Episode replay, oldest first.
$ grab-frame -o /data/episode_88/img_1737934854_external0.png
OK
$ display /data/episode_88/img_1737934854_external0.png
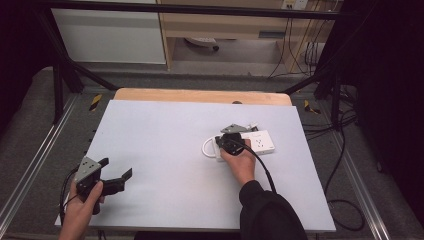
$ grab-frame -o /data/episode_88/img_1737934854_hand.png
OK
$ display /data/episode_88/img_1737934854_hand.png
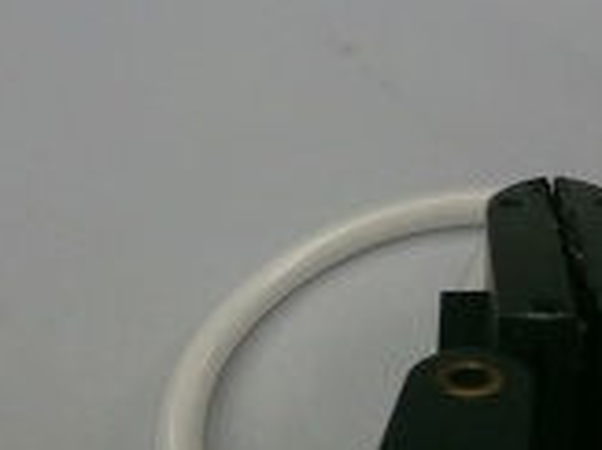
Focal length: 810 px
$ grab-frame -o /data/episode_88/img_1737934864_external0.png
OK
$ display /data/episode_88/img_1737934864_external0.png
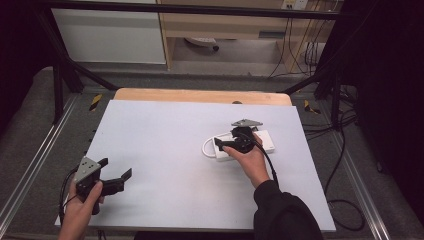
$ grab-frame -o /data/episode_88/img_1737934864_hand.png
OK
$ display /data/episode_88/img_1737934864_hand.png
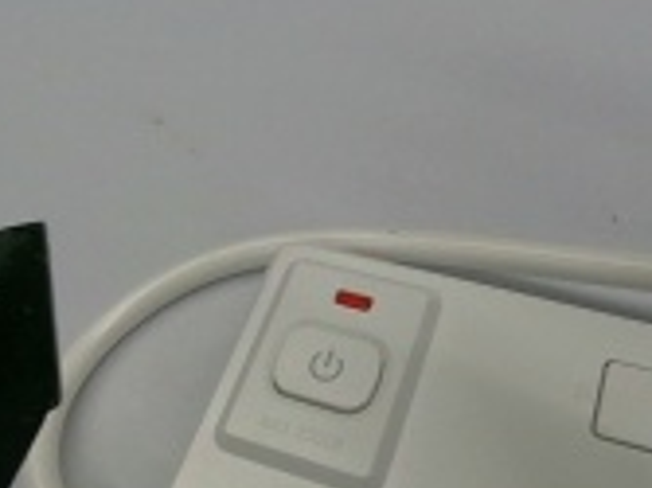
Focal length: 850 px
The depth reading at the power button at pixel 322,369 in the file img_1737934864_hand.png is 5.8 inches.
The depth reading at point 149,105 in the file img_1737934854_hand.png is 7.3 inches.
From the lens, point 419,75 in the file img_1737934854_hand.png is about 6.9 inches away.
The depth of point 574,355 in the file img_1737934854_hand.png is 2.9 inches.
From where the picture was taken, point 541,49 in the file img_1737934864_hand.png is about 8.6 inches away.
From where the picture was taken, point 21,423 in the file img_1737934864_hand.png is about 3.4 inches away.
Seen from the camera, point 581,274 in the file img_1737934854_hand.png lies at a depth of 3.2 inches.
